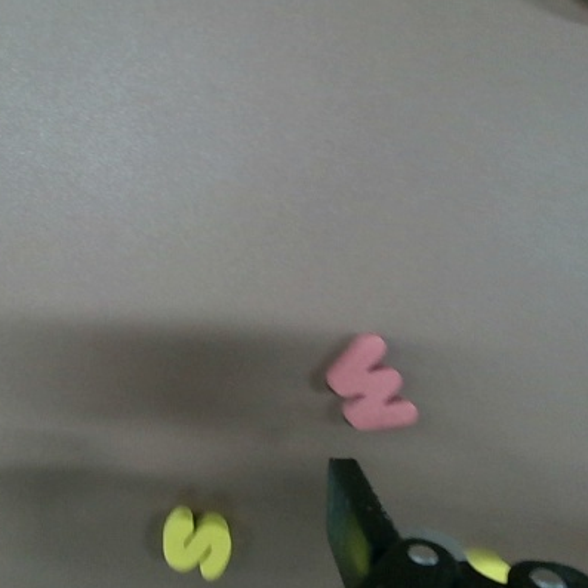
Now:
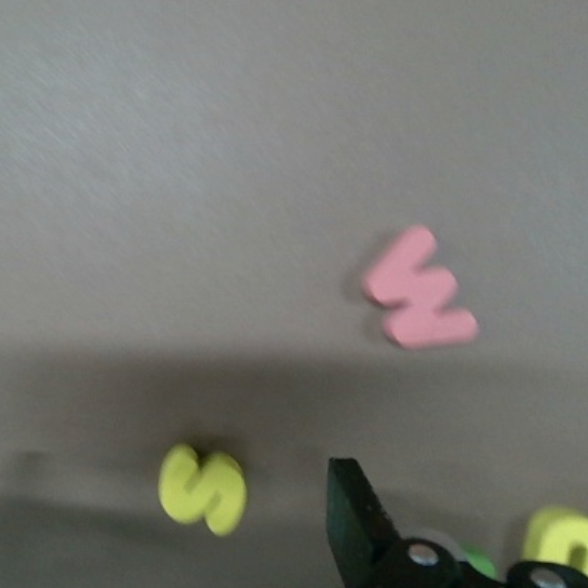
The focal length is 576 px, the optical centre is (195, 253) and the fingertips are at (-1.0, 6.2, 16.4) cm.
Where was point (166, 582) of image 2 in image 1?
out of view
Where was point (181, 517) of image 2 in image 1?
[179, 566]
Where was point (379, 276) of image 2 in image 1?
[340, 373]
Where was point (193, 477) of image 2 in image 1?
[189, 533]
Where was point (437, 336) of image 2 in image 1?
[385, 422]
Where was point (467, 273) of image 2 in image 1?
[410, 373]
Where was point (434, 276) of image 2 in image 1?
[384, 374]
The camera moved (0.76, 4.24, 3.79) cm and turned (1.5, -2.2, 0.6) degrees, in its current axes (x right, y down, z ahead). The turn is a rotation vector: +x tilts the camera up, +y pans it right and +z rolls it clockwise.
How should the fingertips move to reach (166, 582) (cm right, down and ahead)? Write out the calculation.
Same point in image 1: out of view, so can't triangulate
Estimated depth ≈ 17.2 cm
Right of the camera = (x − centre x) × depth ÷ focal length = (166 − 195) × 17.2 ÷ 576 = -0.9 cm
Down from the camera = (y − centre y) × depth ÷ focal length = (582 − 253) × 17.2 ÷ 576 = 9.8 cm
From the fingertips = (right, down, depth) − fingertips = (-0.9, 9.8, 17.2) − (-1.0, 6.2, 16.4) = (0.1, 3.6, 0.8) cm
Would the fingertips close on that exact spot? no
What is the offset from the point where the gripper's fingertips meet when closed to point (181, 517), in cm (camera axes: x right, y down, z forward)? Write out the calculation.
Same point in image 1: (179, 566)
Lens distortion: small
Corrected for the turn = (179, 566) rotated by (-1.5, 2.2, -0.6) degrees = (204, 586)
Disparity in y = 586 − 517 = 69 px
Pixels from centre = 586 − 253 = 333 px
Depth = (focal length × move down − pixels from centre × move ahead) ÷ disparity = (576 × 4.24 − 333 × 3.79) ÷ 69 = (2442.24 − 1262.07) ÷ 69 = 1180.17 ÷ 69 = 17.1 cm
Right of the camera = (x − centre x) × depth ÷ focal length = (181 − 195) × 17.1 ÷ 576 = -0.4 cm
Down from the camera = (y − centre y) × depth ÷ focal length = (517 − 253) × 17.1 ÷ 576 = 7.8 cm
From the fingertips = (right, down, depth) − fingertips = (-0.4, 7.8, 17.1) − (-1.0, 6.2, 16.4) = (0.6, 1.6, 0.7) cm
Would the fingertips close on that exact spot? maybe
